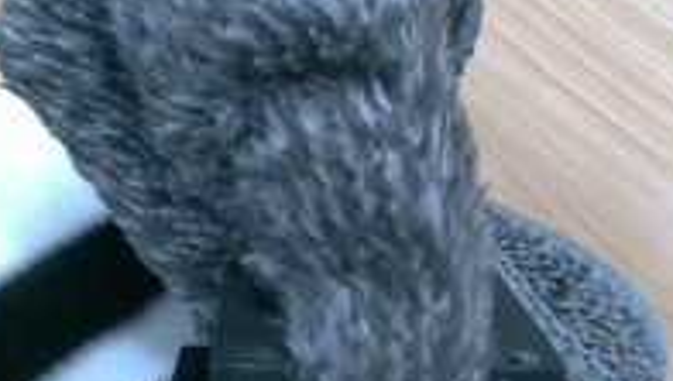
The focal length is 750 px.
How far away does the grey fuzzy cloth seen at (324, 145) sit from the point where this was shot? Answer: About 3.3 inches.
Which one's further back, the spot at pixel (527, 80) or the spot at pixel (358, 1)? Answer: The spot at pixel (527, 80).
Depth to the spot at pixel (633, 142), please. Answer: About 11.4 inches.
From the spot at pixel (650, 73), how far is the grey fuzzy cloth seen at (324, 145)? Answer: About 10.2 inches.
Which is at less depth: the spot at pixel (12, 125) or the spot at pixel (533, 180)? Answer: The spot at pixel (12, 125).
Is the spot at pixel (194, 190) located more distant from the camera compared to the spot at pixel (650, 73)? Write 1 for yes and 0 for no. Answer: 0
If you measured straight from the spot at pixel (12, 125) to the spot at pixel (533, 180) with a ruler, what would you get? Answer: About 7.2 inches.
